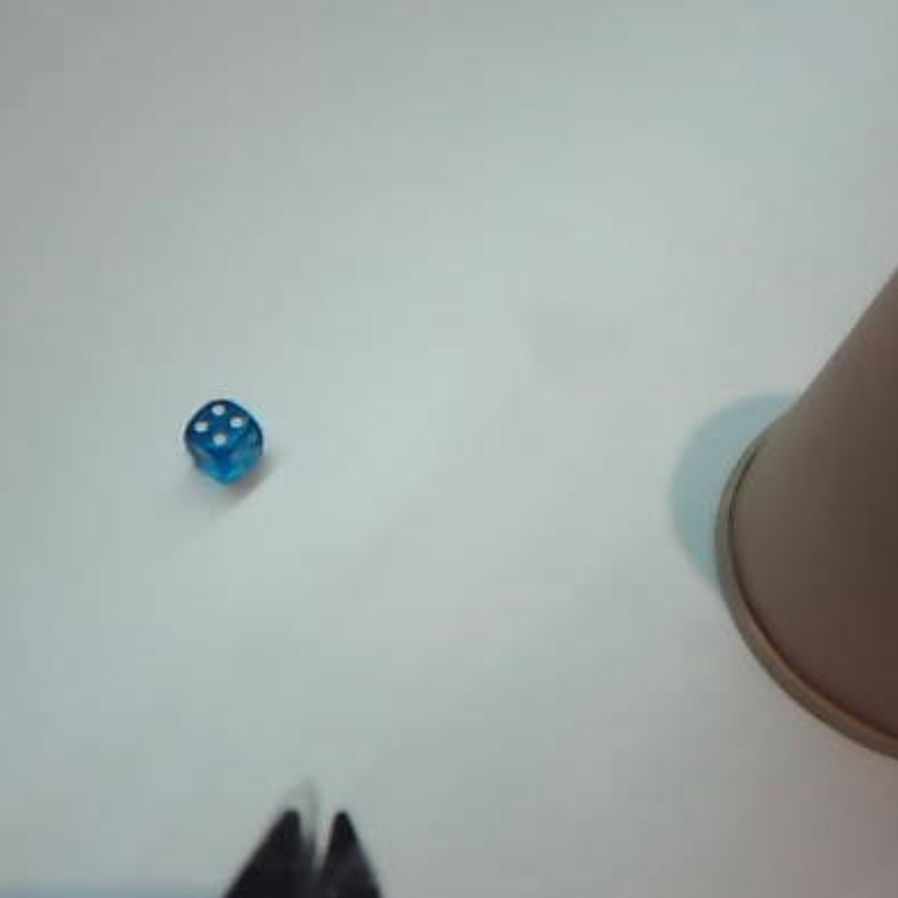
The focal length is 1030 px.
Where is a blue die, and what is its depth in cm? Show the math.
Pixel: (222, 436)
Opposite edges: (197, 413), (251, 468)
Size in the image = √((251 - 197)² + (468 - 413)²) = 77 px
Actual size ≈ 1.5 cm
Depth = focal length × actual size / size in the image = 1030 × 1.5 / 77 = 20.1 cm
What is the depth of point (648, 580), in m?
0.196
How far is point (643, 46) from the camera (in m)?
0.281
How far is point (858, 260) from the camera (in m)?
0.239
